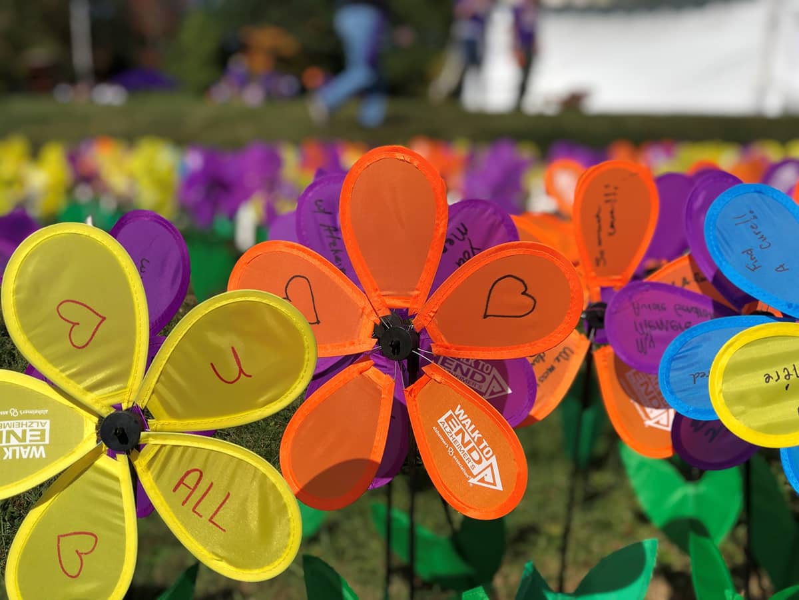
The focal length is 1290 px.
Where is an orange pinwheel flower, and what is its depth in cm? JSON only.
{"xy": [391, 325], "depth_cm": 97.4}
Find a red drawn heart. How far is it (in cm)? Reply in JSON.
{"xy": [509, 299], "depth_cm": 96.7}
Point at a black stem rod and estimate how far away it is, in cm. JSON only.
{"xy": [574, 465], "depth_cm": 127.2}
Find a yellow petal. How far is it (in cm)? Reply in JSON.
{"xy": [229, 363], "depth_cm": 91.3}
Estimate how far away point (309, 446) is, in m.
0.970
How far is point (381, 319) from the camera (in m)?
0.984
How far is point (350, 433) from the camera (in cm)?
98.0
